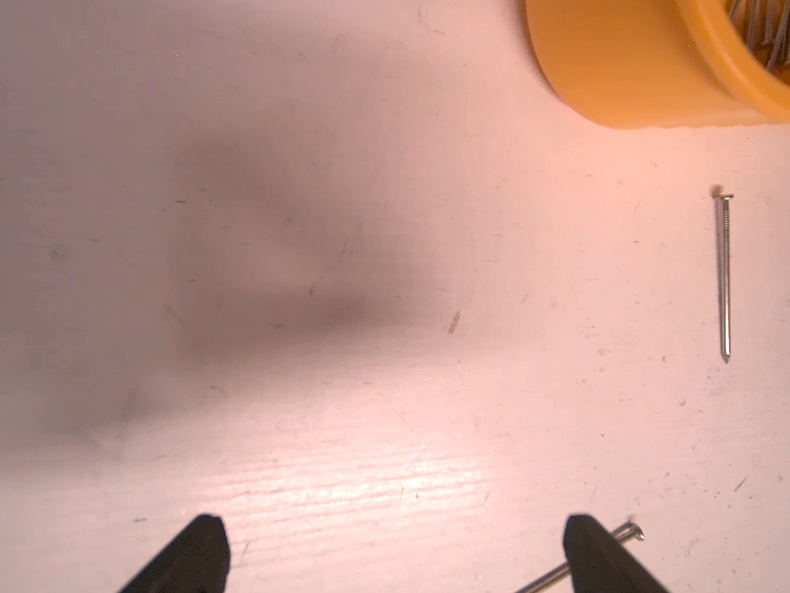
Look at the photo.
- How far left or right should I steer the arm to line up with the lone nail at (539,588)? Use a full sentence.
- The lateral shift required before the jaws line up with the lone nail at (539,588) is 59 mm right.
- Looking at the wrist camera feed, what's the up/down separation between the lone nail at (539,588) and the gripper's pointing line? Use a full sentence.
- Seen from the wrist camera, the lone nail at (539,588) sits off the gripper axis vertically, at 94 mm down.
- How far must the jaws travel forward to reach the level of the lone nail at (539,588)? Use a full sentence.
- Along the tool axis, the lone nail at (539,588) sits beyond the tool tip by 43 mm.
